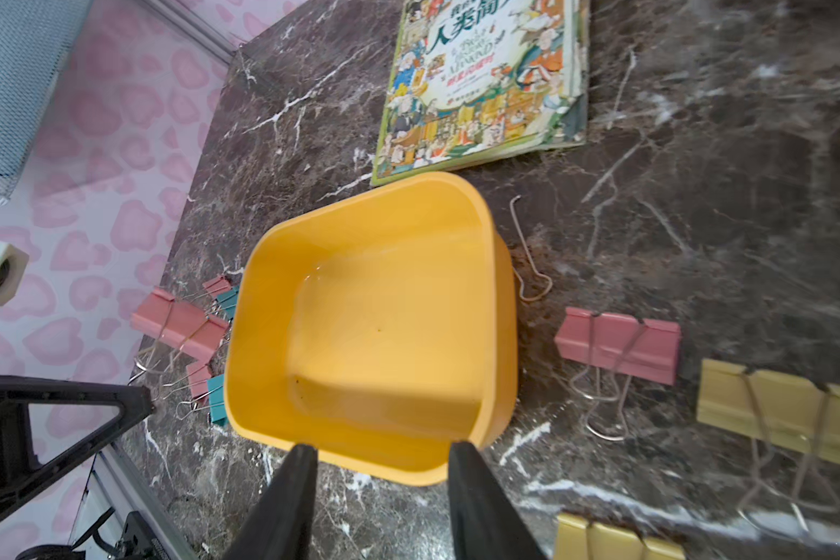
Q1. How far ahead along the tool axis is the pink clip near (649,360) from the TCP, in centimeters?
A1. 7 centimeters

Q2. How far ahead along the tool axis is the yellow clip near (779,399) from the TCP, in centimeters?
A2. 5 centimeters

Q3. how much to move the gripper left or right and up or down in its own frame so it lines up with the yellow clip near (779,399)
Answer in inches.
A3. 6 inches right; 1 inch down

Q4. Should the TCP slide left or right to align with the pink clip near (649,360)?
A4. Right

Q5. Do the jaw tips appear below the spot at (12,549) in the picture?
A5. No

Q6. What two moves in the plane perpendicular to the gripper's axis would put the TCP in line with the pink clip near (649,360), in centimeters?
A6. 13 centimeters right and 3 centimeters down

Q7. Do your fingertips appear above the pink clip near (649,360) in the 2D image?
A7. No

